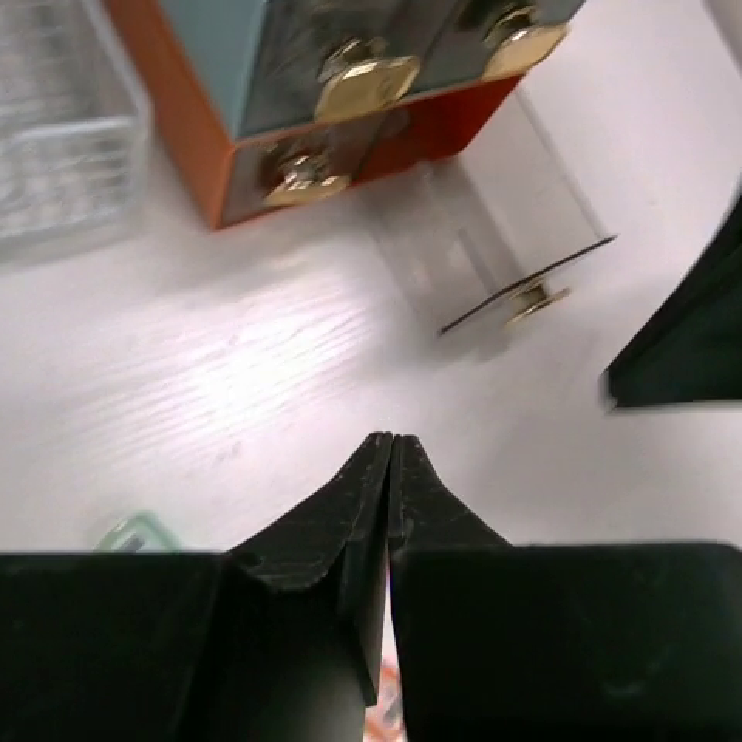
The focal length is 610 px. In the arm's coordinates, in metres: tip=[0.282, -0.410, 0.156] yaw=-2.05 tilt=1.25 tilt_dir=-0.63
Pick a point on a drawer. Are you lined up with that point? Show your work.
Drawer: pixel (279, 62)
Going straight down, the gripper lands at: (276, 508)
Error right in the image ≈ -0.031 m
Error up in the image ≈ 0.127 m
Image right, in the arm's axes = (cos(yaw), sin(yaw)) = (cos(-2.05), sin(-2.05)) = (-0.461, -0.887)
Image up, in the arm's axes = (-sin(yaw), cos(yaw)) = (0.887, -0.461)
Move = error right * image right + error up * image up = -0.031 * (-0.461, -0.887) + 0.127 * (0.887, -0.461) = (0.127, -0.031) m
New position = tip + move = (0.282, -0.410) + (0.127, -0.031) = (0.409, -0.441) m
Length of the move = sqrt(0.127^2 + (-0.031)^2) = 0.131 m
Lined up (within 0.02 m)? 0.131 >= 0.02, so no
